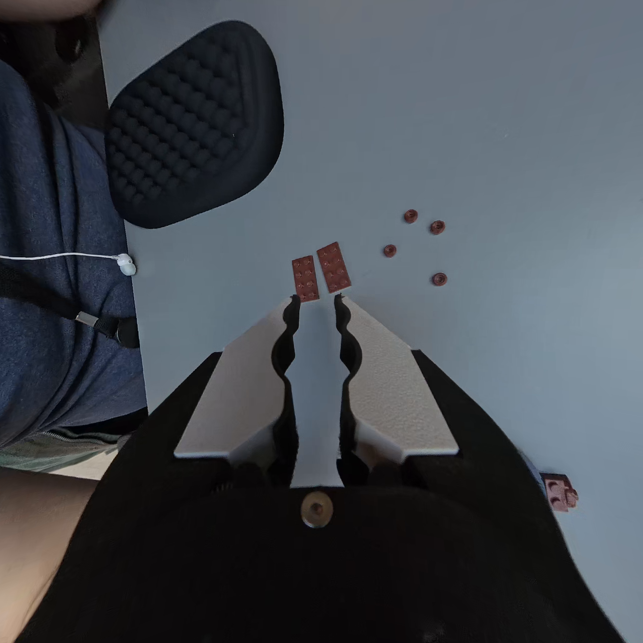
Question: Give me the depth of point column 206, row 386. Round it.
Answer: 8 cm

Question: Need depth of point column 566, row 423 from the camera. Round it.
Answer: 14 cm

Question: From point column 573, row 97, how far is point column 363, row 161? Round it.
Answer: 11 cm

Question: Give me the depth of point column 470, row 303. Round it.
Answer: 16 cm

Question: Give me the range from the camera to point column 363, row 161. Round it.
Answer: 18 cm

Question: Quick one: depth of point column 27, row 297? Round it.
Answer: 21 cm

